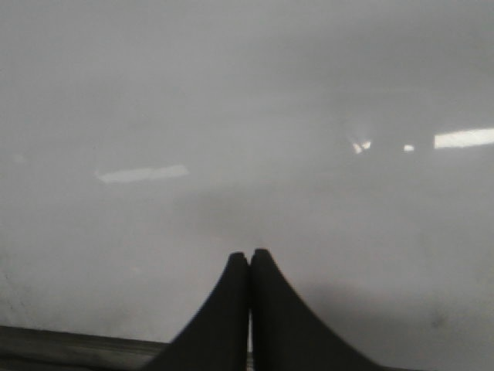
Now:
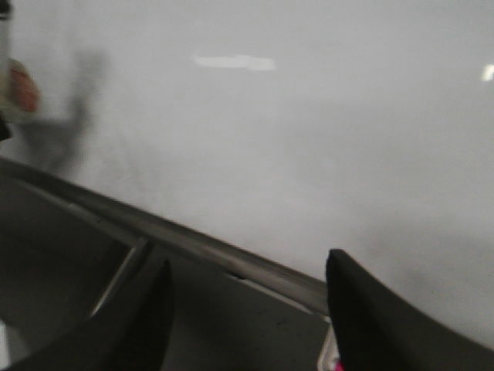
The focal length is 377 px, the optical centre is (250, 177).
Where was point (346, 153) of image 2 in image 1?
[179, 207]
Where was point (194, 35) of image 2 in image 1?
[34, 135]
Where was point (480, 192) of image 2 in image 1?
[280, 213]
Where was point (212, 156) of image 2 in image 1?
[68, 243]
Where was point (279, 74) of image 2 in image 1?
[111, 153]
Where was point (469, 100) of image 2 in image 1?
[250, 143]
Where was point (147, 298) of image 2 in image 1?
on the gripper
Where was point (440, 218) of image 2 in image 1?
[261, 244]
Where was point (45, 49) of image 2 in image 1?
out of view
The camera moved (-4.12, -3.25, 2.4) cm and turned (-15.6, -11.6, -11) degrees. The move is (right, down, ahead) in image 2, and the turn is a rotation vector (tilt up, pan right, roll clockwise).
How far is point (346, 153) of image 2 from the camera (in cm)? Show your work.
Match in image 1: (179, 207)
Lens distortion: small
Without the rotation = (179, 207) rotated by (15.6, 11.6, 11) degrees = (261, 97)
Disparity in x = 261 − 346 = -85 px
Pixels from centre = 261 − 250 = 11 px
Depth = (focal length × move right − pixels from centre × move ahead) ÷ disparity = (377 × (-4.12) − 11 × 2.4) ÷ (-85) = (-1553.24 − 26.4) ÷ (-85) = -1579.64 ÷ (-85) = 18.6 cm
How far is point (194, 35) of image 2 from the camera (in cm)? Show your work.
Match in image 1: (34, 135)
Lens distortion: small
Without the rotation = (34, 135) rotated by (15.6, 11.6, 11) degrees = (134, 0)
Disparity in x = 134 − 194 = -60 px
Pixels from centre = 134 − 250 = -116 px
Depth = (focal length × move right − pixels from centre × move ahead) ÷ disparity = (377 × (-4.12) − (-116) × 2.4) ÷ (-60) = (-1553.24 − (-278.4)) ÷ (-60) = -1274.84 ÷ (-60) = 21.2 cm
